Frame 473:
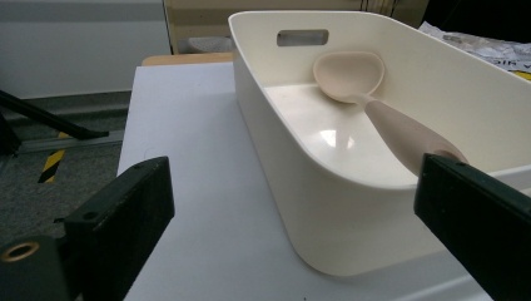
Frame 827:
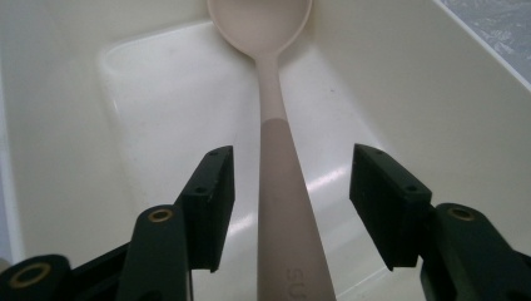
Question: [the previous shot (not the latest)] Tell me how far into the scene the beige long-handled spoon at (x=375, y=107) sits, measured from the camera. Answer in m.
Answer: around 0.201 m

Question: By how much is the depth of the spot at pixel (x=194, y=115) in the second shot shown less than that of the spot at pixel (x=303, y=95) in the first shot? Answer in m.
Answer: 0.145 m

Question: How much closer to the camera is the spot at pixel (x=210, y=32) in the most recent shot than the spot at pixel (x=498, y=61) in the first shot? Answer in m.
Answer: 0.212 m

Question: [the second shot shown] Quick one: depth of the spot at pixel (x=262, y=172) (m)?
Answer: around 0.093 m

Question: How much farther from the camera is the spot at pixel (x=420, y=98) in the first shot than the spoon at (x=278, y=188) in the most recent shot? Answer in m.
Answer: 0.210 m

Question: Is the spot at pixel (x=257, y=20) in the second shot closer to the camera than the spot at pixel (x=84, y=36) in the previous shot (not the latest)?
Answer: yes

